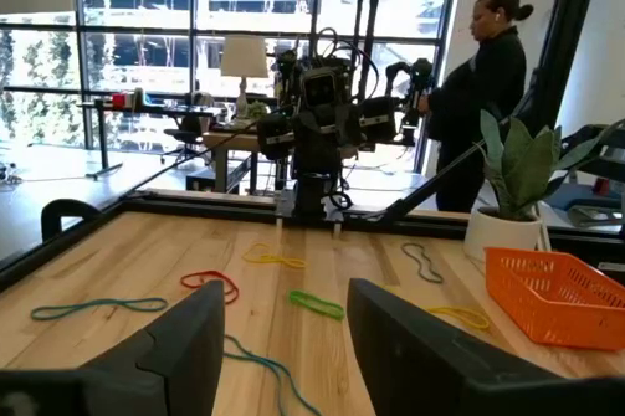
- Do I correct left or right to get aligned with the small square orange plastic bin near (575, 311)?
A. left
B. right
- B
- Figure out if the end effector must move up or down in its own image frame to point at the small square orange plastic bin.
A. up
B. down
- B
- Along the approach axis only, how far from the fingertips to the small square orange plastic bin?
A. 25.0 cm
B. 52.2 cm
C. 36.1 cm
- A
